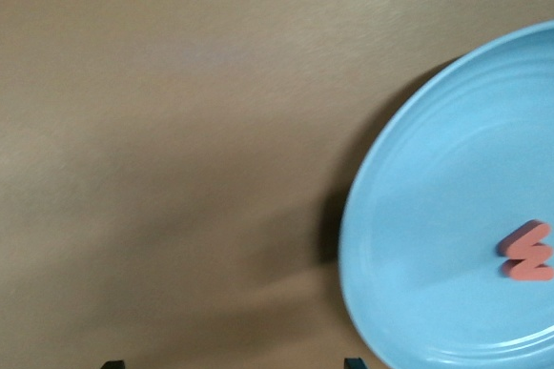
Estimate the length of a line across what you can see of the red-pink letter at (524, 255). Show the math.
True size ≈ 3.1 cm
Endpoints: (522, 225), (527, 280)
Size in the image = √((527 − 522)² + (280 − 225)²) = 55 px
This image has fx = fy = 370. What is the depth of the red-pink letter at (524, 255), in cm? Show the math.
Distance = focal length × true size / size in the image = 370 × 3.1 / 55 = 20.9 cm
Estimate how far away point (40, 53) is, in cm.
17.6
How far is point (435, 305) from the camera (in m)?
0.214
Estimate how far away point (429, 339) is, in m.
0.219
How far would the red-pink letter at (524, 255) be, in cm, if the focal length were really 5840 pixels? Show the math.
Distance = focal length × true size / size in the image = 5840 × 3.1 / 55 = 329.2 cm
